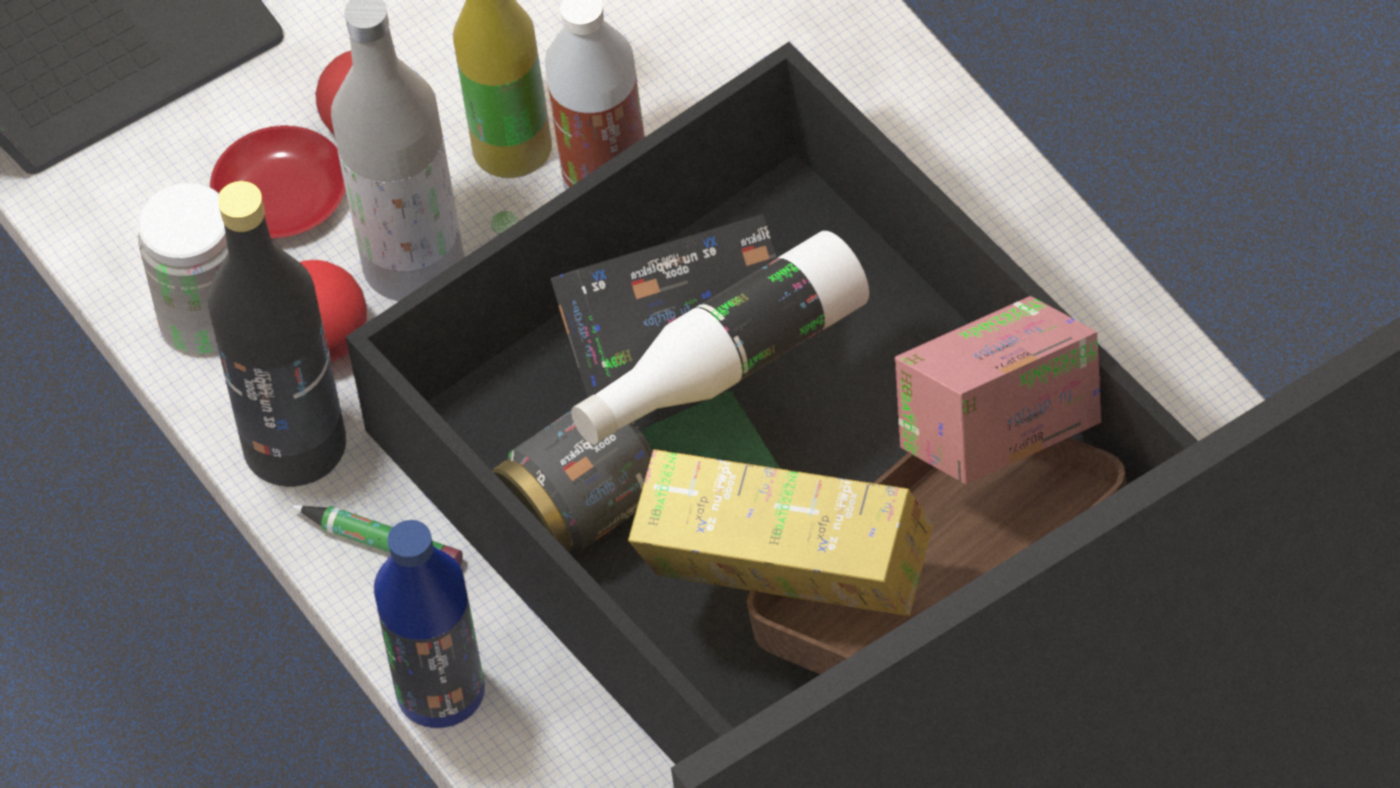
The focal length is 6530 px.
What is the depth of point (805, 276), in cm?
459.0
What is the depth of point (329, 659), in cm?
565.1
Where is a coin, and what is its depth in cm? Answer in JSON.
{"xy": [503, 221], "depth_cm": 481.2}
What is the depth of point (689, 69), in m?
4.881
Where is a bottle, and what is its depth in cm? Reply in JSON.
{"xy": [393, 161], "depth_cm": 463.6}
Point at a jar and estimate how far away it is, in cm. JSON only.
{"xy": [182, 261], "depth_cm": 466.9}
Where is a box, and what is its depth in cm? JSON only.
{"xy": [998, 389], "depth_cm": 450.3}
